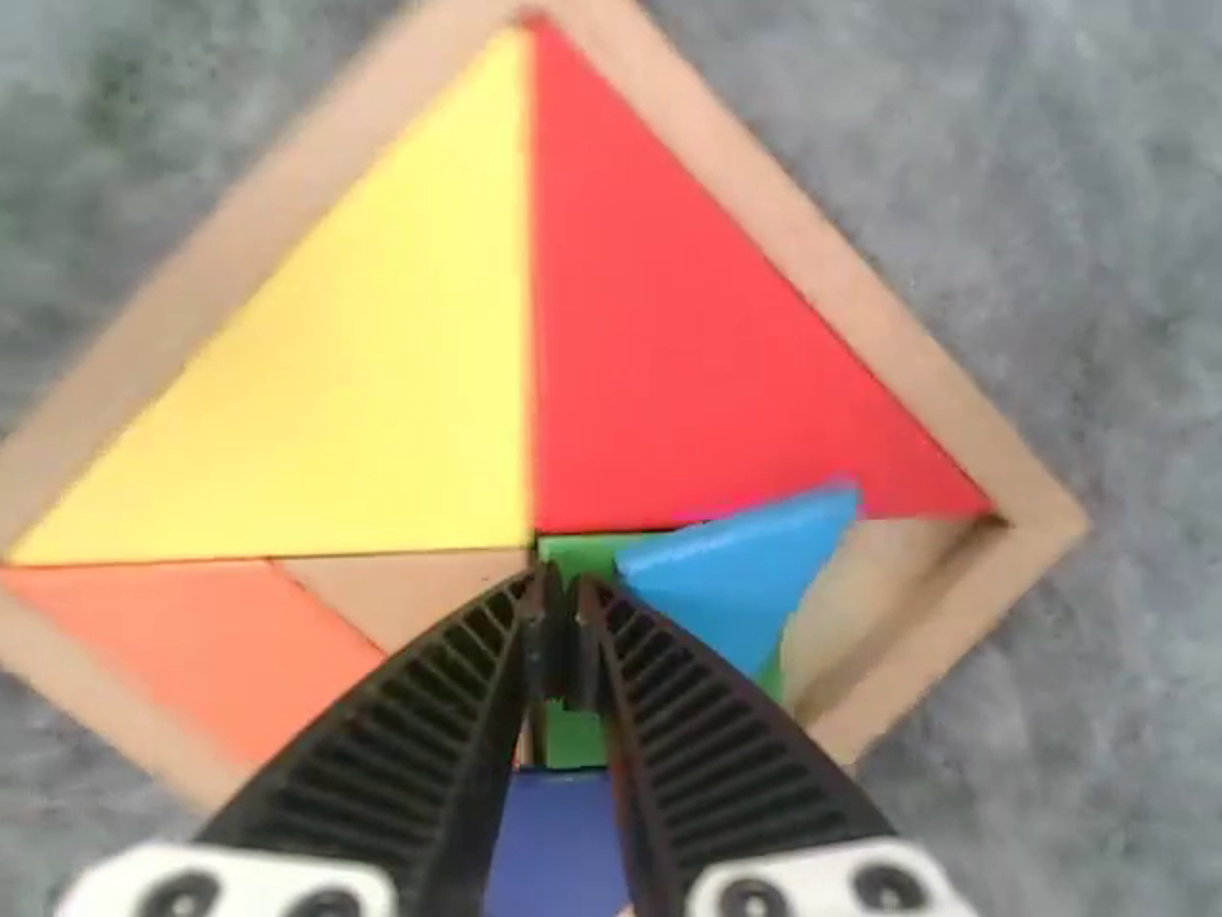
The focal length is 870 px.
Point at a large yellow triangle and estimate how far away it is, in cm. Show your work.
Location: (361, 402)
Edges: (260, 291), (524, 540)
Apparent size = √((524 − 260)² + (540 − 291)²) = 363 px
Physical size ≈ 5.0 cm
Depth = focal length × physical size / apparent size = 870 × 5.0 / 363 = 12.0 cm
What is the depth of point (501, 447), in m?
0.12
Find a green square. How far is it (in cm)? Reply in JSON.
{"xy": [575, 558], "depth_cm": 12.9}
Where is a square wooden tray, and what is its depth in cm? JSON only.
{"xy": [1030, 516], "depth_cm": 13.6}
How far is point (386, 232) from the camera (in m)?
0.12
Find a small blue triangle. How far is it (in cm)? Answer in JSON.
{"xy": [737, 562], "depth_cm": 12.8}
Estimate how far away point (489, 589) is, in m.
0.12
